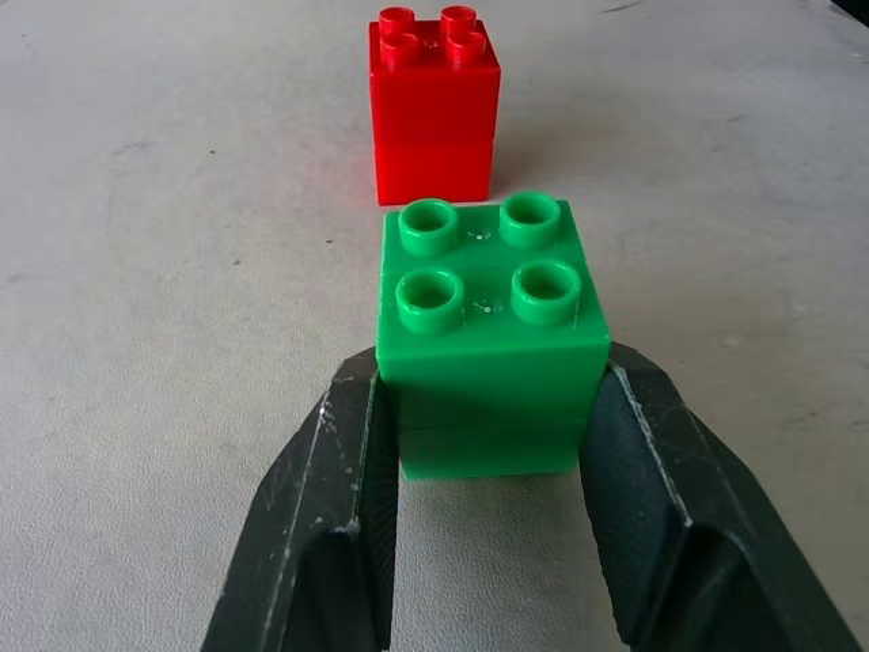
The z-distance from the camera to the green cube is 8 centimetres.
The green cube has a width of 3 centimetres.
The estimated length of the green cube is 5 centimetres.
